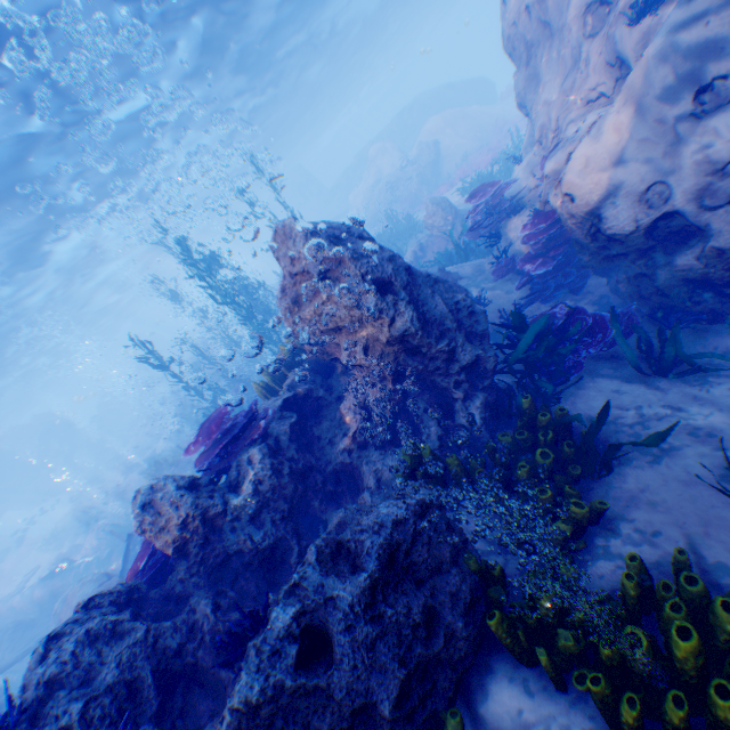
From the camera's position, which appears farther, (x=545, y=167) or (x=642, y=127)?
(x=545, y=167)

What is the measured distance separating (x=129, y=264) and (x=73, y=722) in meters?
36.3

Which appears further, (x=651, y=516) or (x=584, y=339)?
(x=584, y=339)

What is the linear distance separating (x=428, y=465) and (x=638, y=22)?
8188 millimetres

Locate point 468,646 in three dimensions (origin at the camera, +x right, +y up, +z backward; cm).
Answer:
(88, -239, -311)

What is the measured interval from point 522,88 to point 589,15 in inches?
126

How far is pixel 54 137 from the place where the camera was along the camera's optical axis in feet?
43.4

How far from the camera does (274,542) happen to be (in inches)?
193

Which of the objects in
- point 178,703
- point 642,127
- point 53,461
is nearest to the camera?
point 178,703

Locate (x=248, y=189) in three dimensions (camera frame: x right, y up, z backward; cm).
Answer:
(-1444, 2163, -4509)

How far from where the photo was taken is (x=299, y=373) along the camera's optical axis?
718 centimetres

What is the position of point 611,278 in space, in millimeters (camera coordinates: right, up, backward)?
(4982, 1737, -7363)

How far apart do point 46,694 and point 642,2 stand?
11.9 metres

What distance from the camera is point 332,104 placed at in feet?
142

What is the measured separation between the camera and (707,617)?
2.46m

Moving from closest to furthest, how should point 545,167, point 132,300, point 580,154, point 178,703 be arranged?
point 178,703
point 580,154
point 545,167
point 132,300

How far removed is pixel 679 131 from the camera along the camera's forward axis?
4.93 meters

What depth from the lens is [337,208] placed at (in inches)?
1742

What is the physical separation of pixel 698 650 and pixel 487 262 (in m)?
8.66

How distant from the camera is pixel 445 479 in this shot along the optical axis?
473cm

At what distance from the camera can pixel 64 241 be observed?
1989 cm

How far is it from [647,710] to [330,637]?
224cm
